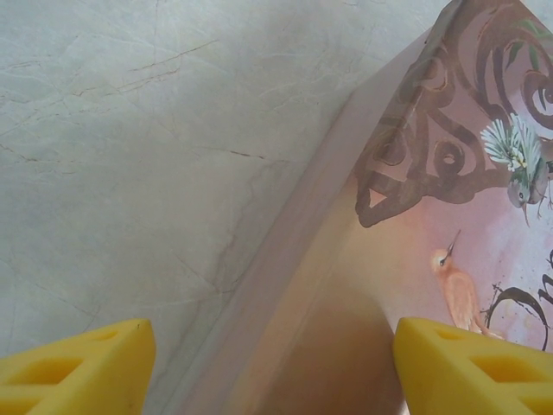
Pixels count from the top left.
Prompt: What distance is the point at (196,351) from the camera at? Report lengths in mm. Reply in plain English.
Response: The point at (196,351) has a depth from the camera of 154 mm.

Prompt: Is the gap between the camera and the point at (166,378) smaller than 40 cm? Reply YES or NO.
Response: YES

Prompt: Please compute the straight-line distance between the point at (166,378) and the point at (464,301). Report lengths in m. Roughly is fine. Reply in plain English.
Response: Straight-line distance, the point at (166,378) to the point at (464,301): 0.12 m.

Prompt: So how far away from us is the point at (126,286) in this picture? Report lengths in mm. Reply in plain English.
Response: In camera coordinates, the point at (126,286) has a depth of 148 mm.

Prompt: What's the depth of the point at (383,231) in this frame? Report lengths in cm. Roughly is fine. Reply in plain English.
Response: The point at (383,231) sits 9 cm from the camera.

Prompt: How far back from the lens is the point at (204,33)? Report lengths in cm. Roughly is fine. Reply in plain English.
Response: In this image, the depth of the point at (204,33) is roughly 17 cm.

